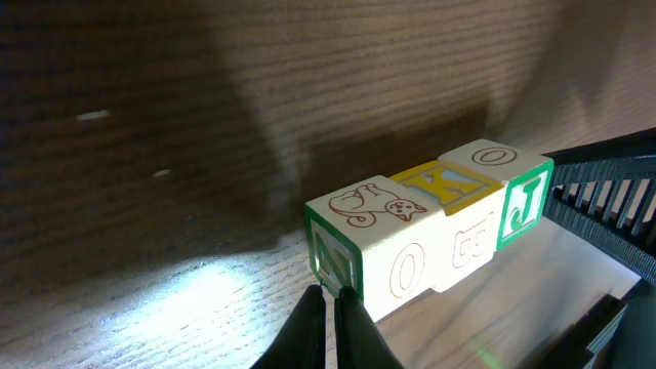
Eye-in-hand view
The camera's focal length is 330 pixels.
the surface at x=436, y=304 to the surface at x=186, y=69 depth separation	10.4 cm
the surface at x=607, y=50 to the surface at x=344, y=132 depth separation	8.0 cm
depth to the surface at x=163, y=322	9.4 cm
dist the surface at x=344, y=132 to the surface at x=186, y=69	4.9 cm
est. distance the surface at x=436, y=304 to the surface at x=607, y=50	17.2 cm
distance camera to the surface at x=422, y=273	9.8 cm
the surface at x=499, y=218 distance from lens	11.3 cm
